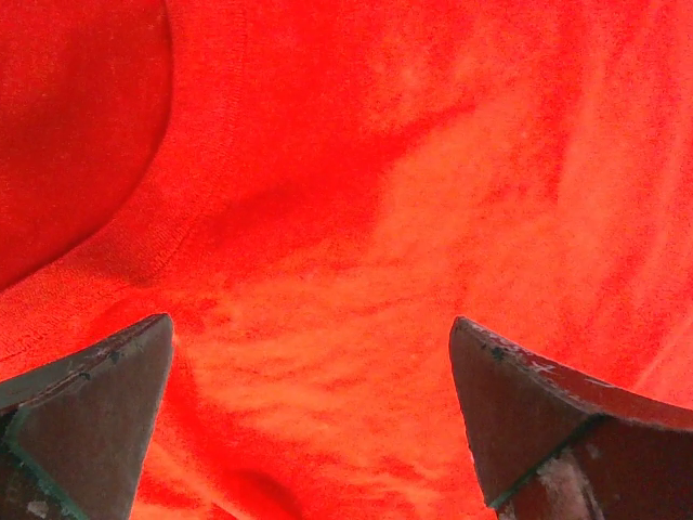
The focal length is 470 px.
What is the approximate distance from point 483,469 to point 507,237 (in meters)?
0.13

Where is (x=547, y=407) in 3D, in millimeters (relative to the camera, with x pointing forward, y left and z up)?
(87, -37, -27)

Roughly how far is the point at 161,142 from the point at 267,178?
0.120ft

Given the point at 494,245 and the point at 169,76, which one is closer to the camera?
the point at 169,76

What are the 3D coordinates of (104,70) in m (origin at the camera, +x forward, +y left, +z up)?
(0.127, 0.069, 0.054)

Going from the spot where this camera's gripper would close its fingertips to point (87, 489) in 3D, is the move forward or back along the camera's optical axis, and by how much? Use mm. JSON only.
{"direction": "back", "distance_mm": 59}

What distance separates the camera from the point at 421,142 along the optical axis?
0.598 feet

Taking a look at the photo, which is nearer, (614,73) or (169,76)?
(169,76)

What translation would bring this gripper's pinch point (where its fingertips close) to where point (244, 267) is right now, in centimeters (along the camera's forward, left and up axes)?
(2.3, 2.5, 1.8)

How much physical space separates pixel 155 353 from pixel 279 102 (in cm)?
8.8

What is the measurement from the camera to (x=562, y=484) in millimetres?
82

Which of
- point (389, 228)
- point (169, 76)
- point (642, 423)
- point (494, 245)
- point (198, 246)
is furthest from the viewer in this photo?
point (494, 245)

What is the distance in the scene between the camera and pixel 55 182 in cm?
13.3

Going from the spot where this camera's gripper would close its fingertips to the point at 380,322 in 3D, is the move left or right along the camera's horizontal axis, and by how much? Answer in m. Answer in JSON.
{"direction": "right", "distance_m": 0.028}

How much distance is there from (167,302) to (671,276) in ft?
0.96

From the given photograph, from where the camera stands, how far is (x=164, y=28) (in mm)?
130

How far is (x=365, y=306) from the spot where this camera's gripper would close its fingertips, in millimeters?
60

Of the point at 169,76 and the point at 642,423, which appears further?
the point at 169,76

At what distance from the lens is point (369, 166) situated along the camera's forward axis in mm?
176

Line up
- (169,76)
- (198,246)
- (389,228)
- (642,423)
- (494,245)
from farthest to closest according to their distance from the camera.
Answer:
(494,245)
(389,228)
(198,246)
(169,76)
(642,423)

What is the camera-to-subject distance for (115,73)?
12.9cm

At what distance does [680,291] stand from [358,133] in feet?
0.84

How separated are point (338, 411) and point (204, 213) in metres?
0.12

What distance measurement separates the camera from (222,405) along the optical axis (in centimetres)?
19.5

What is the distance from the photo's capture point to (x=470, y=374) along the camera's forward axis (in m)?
0.13

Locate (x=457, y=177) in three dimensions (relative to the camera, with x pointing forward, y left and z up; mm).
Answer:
(196, -45, 34)

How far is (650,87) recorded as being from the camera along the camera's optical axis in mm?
220
